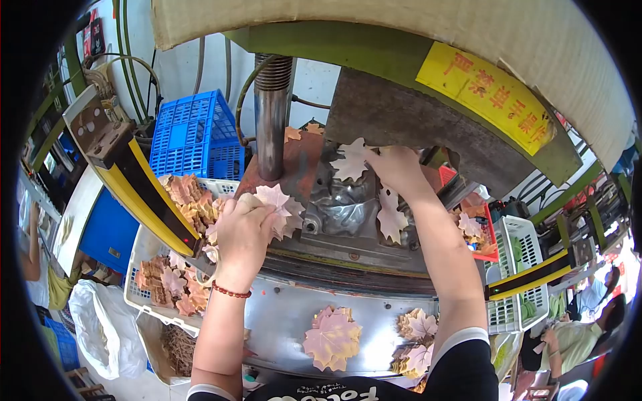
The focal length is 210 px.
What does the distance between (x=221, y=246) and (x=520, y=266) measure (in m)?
1.145

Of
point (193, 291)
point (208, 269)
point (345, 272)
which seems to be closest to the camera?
point (208, 269)

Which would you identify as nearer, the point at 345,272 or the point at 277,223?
the point at 277,223

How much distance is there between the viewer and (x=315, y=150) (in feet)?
1.488

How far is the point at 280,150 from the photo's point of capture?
1.138ft

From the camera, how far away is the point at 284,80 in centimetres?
22.6

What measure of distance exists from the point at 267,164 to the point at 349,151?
0.523ft

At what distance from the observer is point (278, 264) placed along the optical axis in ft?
1.226

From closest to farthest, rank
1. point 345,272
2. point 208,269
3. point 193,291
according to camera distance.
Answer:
point 208,269, point 345,272, point 193,291

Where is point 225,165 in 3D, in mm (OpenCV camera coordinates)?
(-655, -248, 1128)

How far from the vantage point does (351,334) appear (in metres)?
0.314

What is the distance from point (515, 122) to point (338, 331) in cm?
37.2

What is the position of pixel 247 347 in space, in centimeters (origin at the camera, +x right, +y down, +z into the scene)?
(-17.0, 28.4, 31.2)

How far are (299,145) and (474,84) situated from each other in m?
0.410

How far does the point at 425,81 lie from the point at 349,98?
0.168 feet

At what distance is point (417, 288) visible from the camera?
1.350ft

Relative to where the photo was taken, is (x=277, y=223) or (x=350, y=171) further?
(x=350, y=171)

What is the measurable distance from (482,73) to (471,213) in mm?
604

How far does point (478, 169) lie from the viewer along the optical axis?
15.0 cm

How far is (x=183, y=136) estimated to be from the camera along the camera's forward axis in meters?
0.589

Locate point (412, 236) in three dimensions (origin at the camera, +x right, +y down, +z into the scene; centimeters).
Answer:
(13.6, 5.3, 32.9)

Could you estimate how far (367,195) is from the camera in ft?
1.106
